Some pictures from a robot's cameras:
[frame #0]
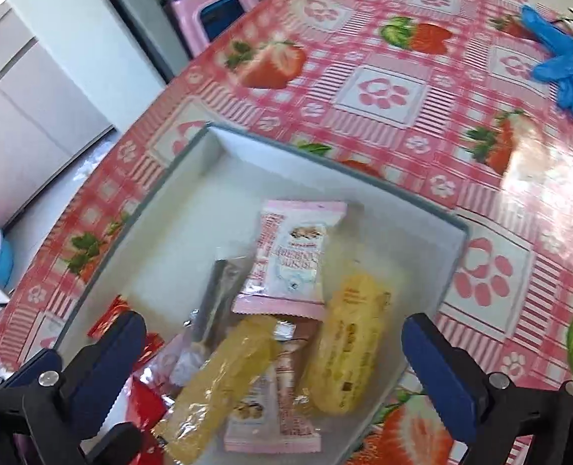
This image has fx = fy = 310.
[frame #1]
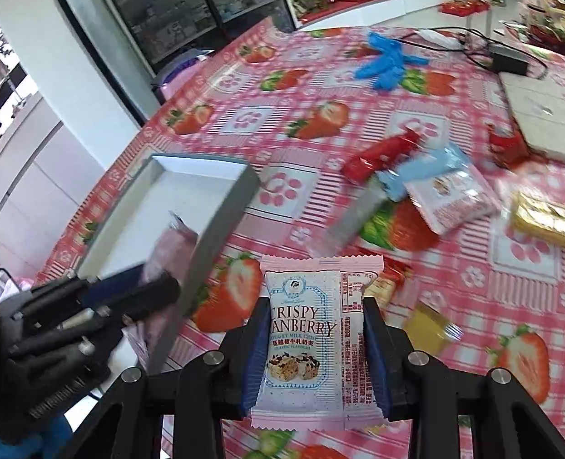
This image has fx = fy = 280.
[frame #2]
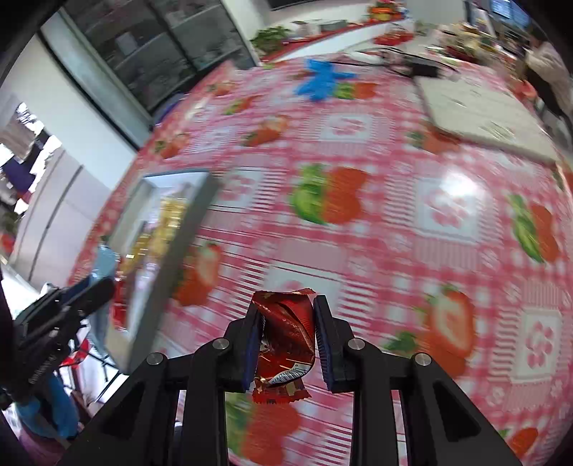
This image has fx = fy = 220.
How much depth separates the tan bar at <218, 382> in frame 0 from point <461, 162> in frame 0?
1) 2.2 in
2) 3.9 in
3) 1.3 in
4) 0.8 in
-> 1
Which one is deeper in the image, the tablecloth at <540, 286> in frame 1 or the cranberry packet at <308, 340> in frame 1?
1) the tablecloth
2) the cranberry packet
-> 1
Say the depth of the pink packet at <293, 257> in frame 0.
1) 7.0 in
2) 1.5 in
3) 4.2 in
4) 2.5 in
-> 1
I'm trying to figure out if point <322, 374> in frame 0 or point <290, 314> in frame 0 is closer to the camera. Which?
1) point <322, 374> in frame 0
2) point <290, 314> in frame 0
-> 1
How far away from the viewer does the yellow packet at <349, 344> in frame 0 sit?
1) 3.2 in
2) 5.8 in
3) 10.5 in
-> 2
